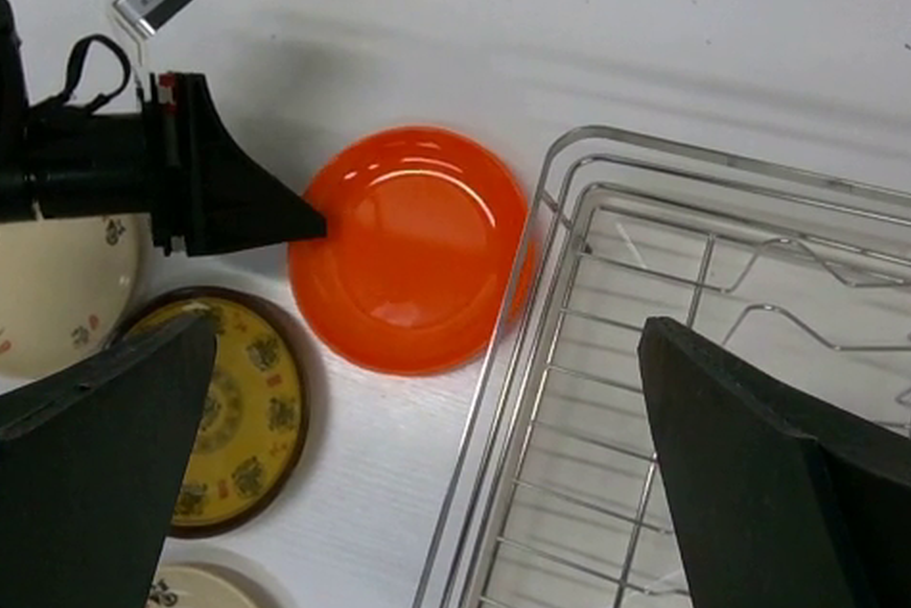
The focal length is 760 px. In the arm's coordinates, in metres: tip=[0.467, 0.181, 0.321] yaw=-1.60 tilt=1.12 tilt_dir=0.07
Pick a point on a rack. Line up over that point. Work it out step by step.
Rack: at (743, 261)
Where the gripper would land: (546, 391)
Offset right in the picture ≈ 0.110 m
Offset up in the picture ≈ 0.071 m
Picture right, in the arm's axes = (cos(yaw), sin(yaw)) = (cos(-1.60), sin(-1.60)) = (-0.029, -1.000)
Picture up, in the arm's axes = (-sin(yaw), cos(yaw)) = (1.000, -0.029)
Move = offset right × picture right + offset up × picture up = 0.110 × (-0.029, -1.000) + 0.071 × (1.000, -0.029) = (0.068, -0.112) m
Target = tip + move = (0.467, 0.181) + (0.068, -0.112) = (0.535, 0.069) m
Distance to move = √(0.068² + (-0.112)²) = 0.131 m
Already lined up (within 0.02 m)? 0.131 ≥ 0.02, so no
